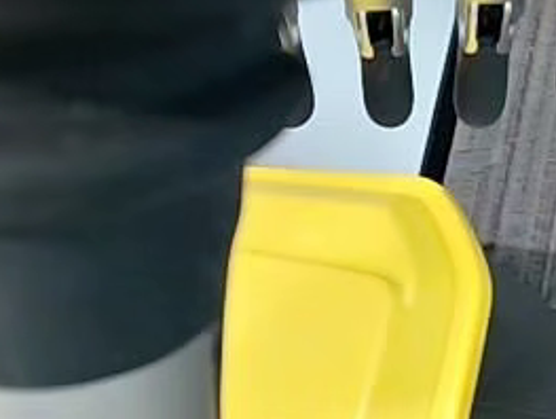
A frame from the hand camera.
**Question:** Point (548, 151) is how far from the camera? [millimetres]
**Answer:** Somewhere near 738 millimetres.

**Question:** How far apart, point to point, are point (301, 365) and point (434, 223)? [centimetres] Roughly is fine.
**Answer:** I'd say 9 centimetres.

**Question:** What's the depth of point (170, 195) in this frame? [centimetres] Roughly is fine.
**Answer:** Close to 6 centimetres.

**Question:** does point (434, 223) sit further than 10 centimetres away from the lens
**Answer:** yes

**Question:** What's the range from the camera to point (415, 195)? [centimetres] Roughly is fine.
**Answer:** Somewhere near 32 centimetres.

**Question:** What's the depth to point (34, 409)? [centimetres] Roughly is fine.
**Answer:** Close to 7 centimetres.

